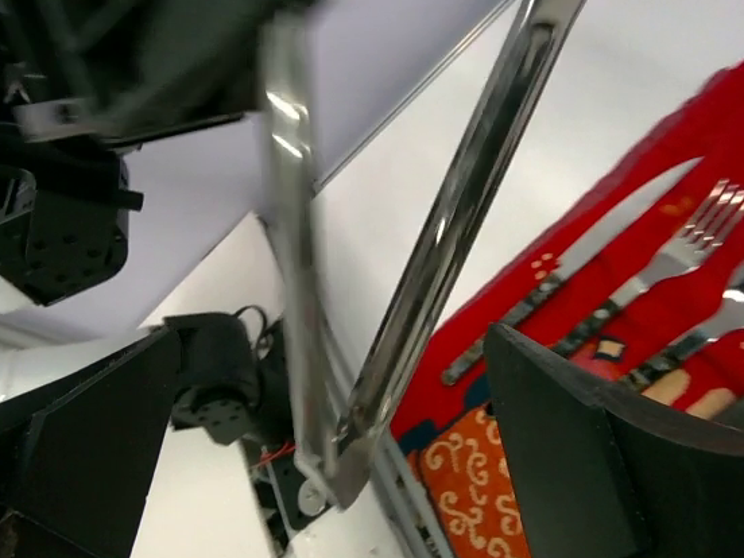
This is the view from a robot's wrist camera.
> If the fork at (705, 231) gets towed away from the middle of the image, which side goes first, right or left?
right
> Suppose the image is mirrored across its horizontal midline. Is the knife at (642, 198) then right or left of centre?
right
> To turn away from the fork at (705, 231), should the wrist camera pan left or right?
left
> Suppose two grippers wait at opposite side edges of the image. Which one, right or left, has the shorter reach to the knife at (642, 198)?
right
